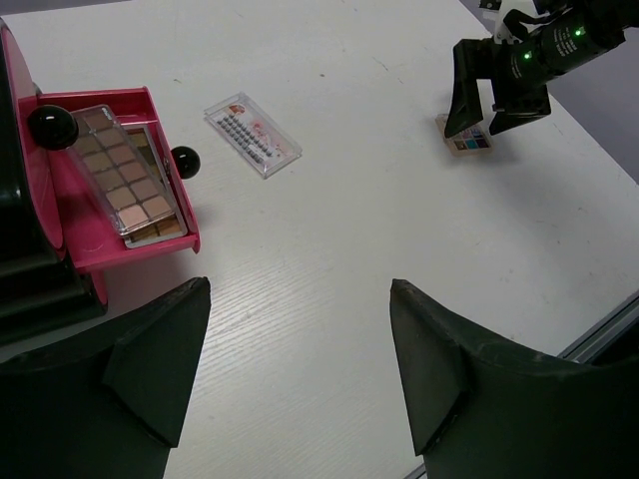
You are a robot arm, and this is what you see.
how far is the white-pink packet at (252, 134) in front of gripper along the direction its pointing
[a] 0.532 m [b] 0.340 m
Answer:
[b] 0.340 m
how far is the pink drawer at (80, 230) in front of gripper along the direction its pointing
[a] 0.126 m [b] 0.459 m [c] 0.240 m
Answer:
[a] 0.126 m
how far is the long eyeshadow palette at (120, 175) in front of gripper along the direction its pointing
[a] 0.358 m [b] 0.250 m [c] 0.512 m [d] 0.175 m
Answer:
[d] 0.175 m
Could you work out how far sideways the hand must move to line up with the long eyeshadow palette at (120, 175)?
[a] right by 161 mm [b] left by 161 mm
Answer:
[b] left by 161 mm
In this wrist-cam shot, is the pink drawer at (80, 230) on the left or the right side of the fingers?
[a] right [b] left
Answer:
[b] left
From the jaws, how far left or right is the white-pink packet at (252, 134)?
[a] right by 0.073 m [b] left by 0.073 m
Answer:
[b] left by 0.073 m
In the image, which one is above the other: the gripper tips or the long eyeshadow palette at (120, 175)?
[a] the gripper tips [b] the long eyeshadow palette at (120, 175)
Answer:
[b] the long eyeshadow palette at (120, 175)
